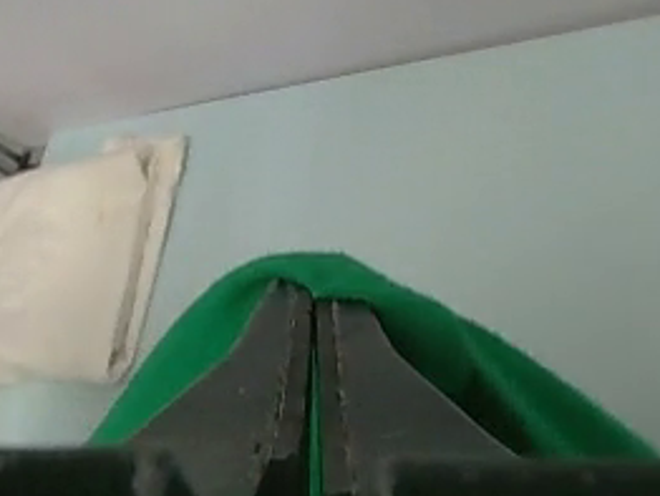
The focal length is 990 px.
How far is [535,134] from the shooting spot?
2.112ft

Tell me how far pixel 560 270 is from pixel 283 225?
0.752ft

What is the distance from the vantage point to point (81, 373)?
0.792m

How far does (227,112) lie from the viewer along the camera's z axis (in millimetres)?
830

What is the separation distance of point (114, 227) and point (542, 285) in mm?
388

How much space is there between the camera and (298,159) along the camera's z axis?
2.498 ft

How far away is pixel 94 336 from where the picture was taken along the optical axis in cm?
79.3

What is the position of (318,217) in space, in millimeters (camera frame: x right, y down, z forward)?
(-9, -23, 726)

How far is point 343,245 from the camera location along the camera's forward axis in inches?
27.67

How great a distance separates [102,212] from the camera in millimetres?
847

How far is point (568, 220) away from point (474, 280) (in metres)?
0.070

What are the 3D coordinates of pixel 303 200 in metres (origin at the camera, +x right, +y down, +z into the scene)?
(-0.020, -0.037, 0.743)

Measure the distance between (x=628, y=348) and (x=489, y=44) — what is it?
0.259 meters

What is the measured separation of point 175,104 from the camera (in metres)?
0.885

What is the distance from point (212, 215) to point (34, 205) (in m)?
0.205

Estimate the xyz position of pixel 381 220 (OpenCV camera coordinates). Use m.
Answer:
(0.036, -0.020, 0.692)

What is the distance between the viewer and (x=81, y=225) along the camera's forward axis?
33.59 inches
